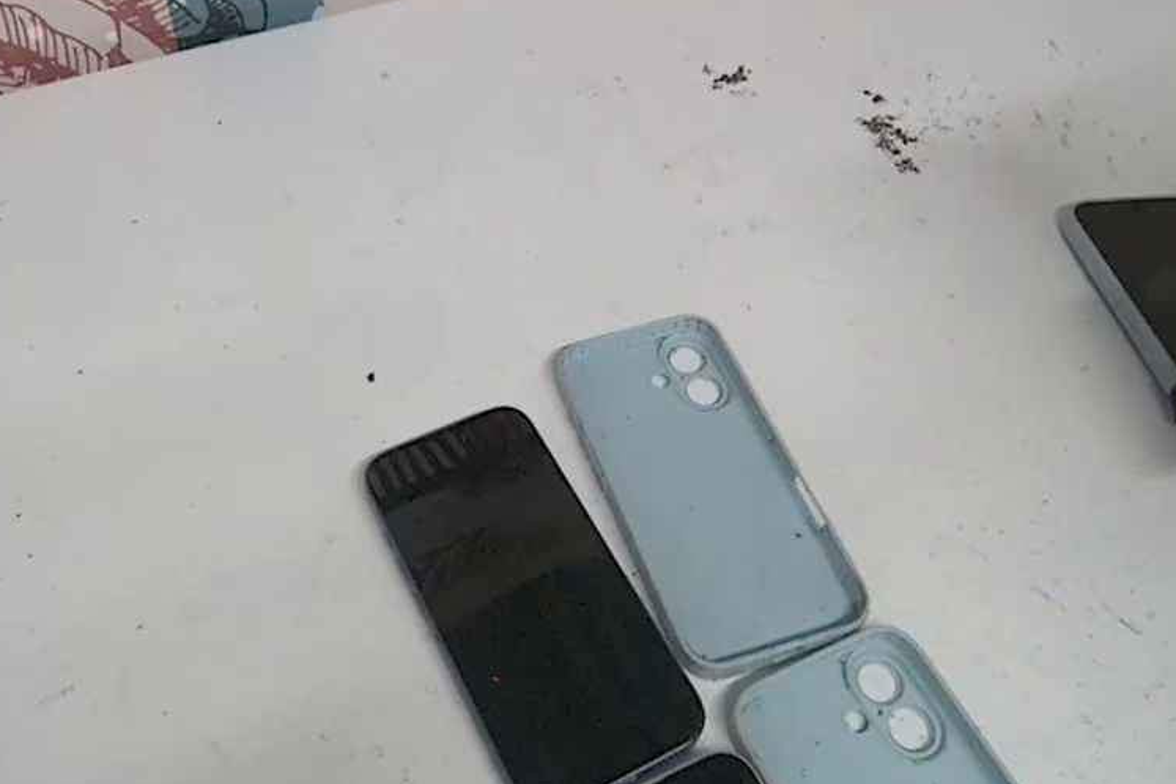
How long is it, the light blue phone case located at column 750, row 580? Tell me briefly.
0.150 m, roughly.

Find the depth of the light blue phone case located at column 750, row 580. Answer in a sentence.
The camera is 0.400 m from the light blue phone case located at column 750, row 580.

